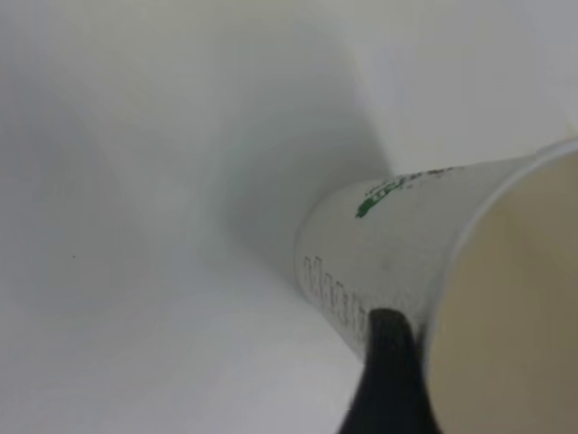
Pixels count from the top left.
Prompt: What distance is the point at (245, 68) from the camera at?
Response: approx. 24.9 centimeters

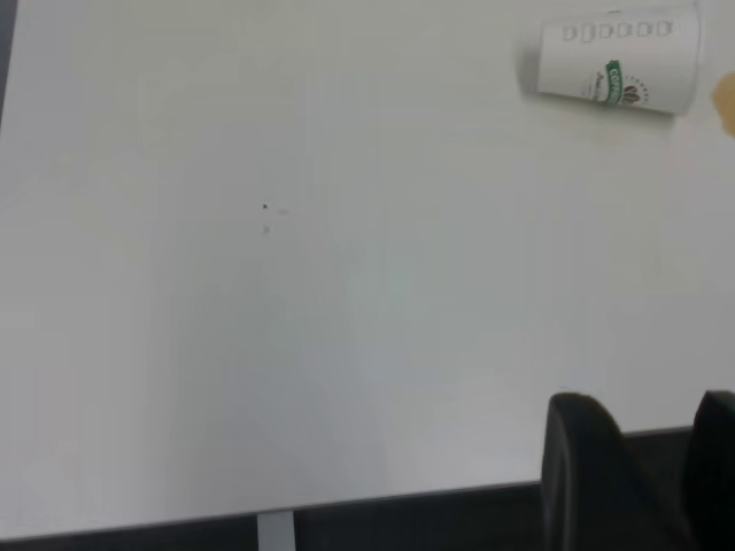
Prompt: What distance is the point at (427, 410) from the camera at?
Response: approx. 51.0 centimeters

